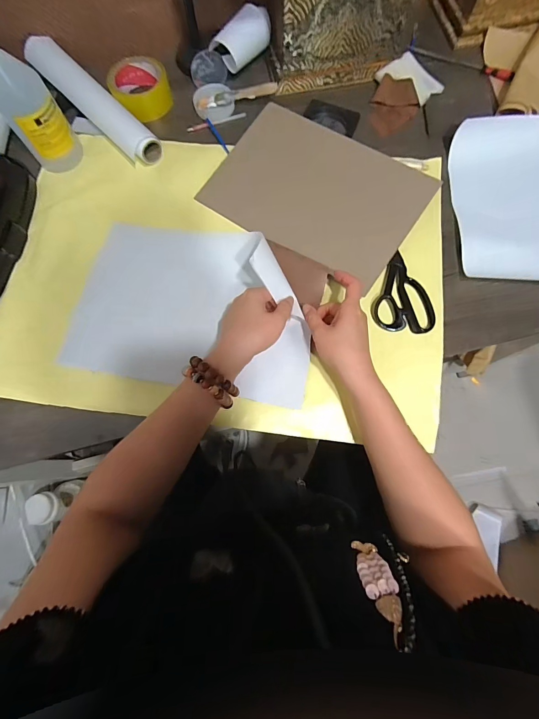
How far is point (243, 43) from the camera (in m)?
0.559
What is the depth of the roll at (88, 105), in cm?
58.0
